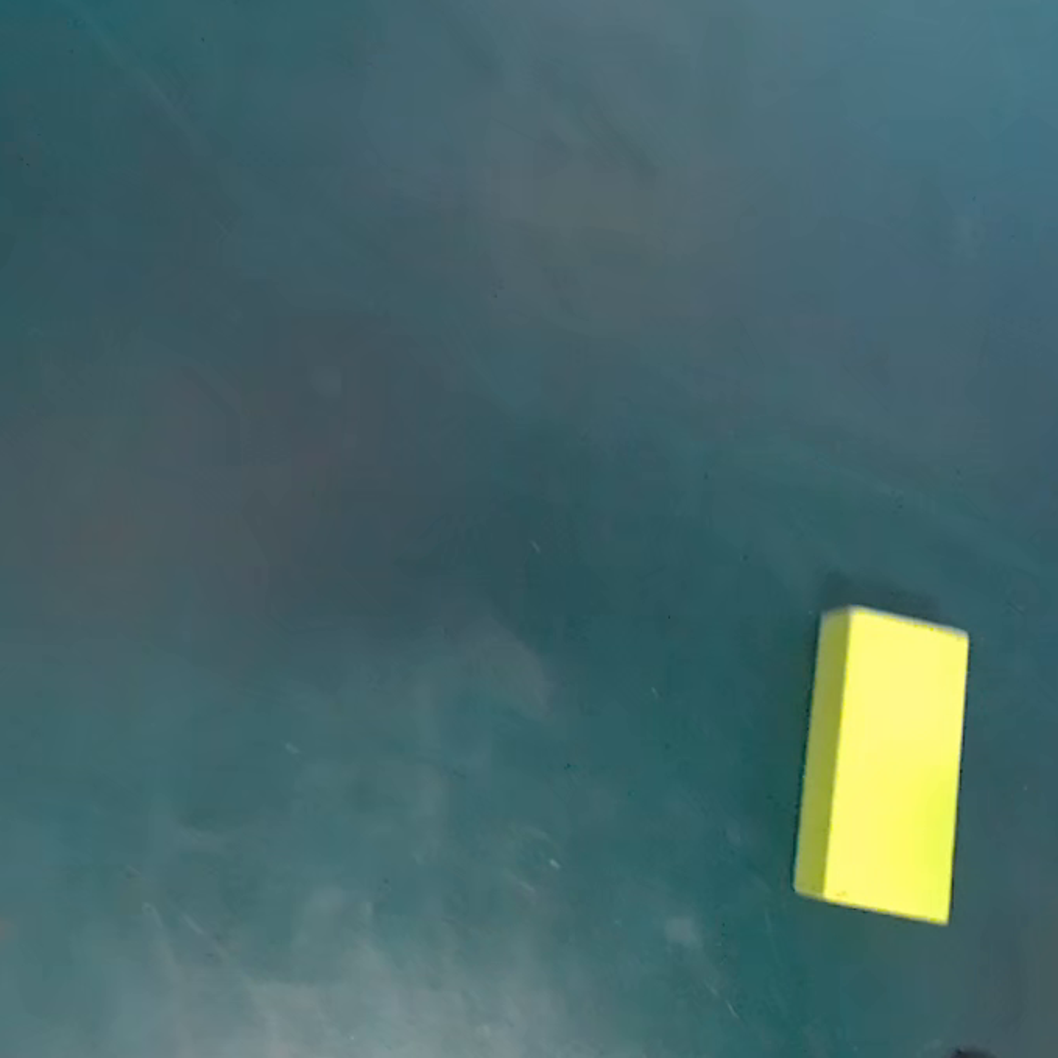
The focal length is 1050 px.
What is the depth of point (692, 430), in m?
0.247
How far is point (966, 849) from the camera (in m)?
0.240
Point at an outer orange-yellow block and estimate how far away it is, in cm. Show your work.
Location: (890, 672)
Endpoints: (807, 755), (957, 771)
Span in pixels = √((957 − 807)² + (771 − 755)²) = 151 px
Actual span ≈ 3.2 cm
Depth = focal length × actual span / span in pixels = 1050 × 3.2 / 151 = 22.3 cm
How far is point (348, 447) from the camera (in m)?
0.230
